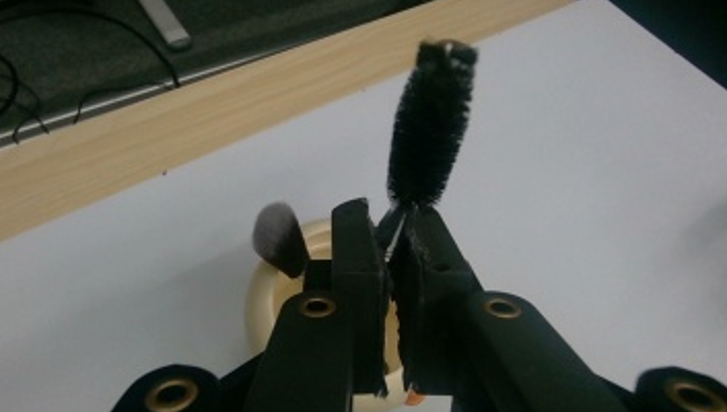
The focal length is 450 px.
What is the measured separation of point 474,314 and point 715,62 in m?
0.79

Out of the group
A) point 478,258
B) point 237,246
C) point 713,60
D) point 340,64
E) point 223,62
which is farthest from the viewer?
point 223,62

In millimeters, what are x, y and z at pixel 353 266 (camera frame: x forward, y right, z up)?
(85, -2, -12)

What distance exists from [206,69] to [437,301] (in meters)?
1.38

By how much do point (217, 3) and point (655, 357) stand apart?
4.994 feet

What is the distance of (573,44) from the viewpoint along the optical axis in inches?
20.95

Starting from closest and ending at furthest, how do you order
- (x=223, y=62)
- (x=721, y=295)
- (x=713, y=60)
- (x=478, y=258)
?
(x=478, y=258), (x=721, y=295), (x=713, y=60), (x=223, y=62)

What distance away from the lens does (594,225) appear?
402mm

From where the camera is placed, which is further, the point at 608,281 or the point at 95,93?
the point at 95,93

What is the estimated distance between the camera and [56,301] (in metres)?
0.28

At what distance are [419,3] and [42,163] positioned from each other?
138.7cm

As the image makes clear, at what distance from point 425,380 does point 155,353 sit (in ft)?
0.83

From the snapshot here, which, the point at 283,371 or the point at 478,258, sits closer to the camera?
the point at 283,371

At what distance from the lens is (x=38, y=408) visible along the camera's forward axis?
0.828 feet

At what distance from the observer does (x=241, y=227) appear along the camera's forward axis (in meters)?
0.34

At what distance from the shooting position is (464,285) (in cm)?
8.2

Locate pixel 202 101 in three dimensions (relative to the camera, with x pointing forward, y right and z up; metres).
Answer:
(0.419, -0.153, 0.099)

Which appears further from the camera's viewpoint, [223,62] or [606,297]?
[223,62]

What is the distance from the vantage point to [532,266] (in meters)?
0.37

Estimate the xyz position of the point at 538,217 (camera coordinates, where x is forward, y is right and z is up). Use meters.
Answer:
(0.395, 0.151, -0.010)

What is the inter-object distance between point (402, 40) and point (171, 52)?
3.415 feet

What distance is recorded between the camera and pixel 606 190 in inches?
16.75

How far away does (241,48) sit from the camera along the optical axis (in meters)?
1.37
